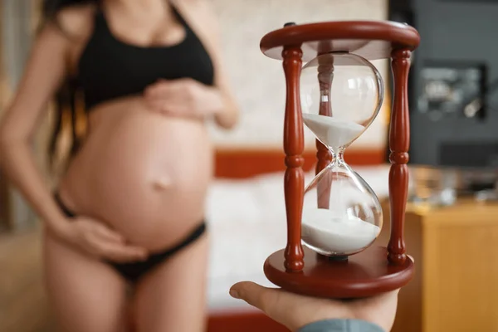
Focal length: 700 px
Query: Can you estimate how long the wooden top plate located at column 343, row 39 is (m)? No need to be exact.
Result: Maybe 0.11 m.
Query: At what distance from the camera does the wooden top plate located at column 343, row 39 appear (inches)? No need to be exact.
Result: Looks like 20 in.
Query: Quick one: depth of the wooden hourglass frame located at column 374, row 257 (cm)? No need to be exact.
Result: The camera is 55 cm from the wooden hourglass frame located at column 374, row 257.
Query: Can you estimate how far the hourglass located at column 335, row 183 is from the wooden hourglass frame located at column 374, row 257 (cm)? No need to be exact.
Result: Somewhere around 7 cm.
